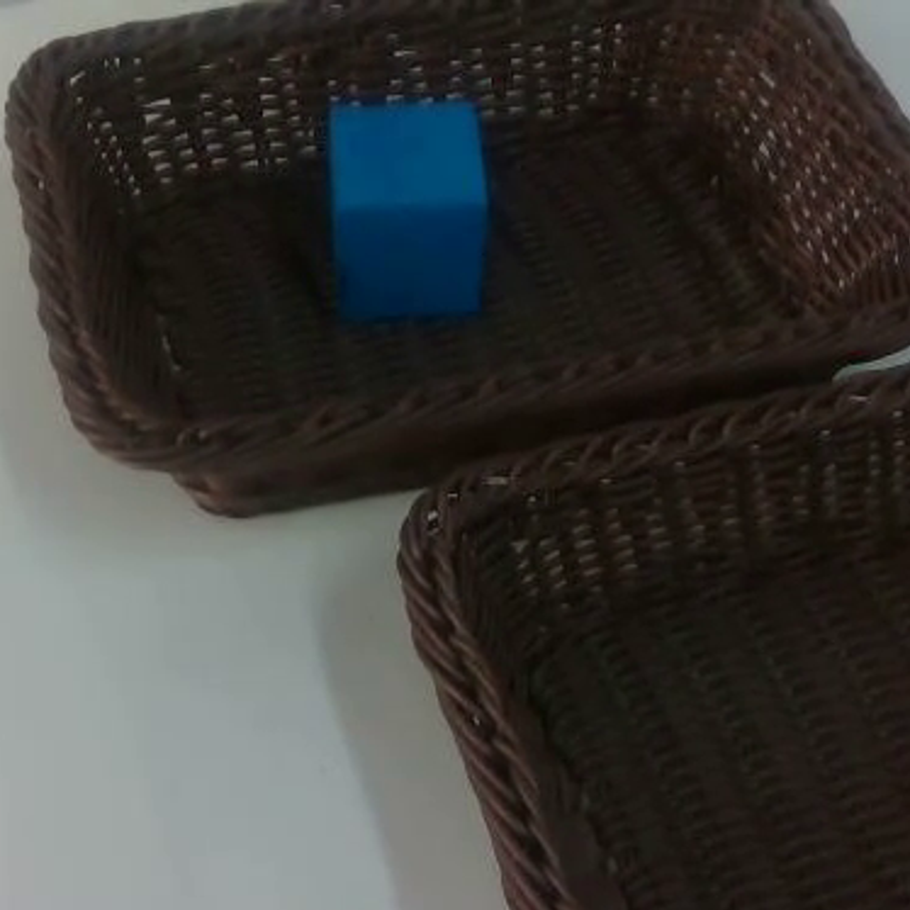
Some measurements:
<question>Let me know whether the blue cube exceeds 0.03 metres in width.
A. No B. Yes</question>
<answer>B. Yes</answer>
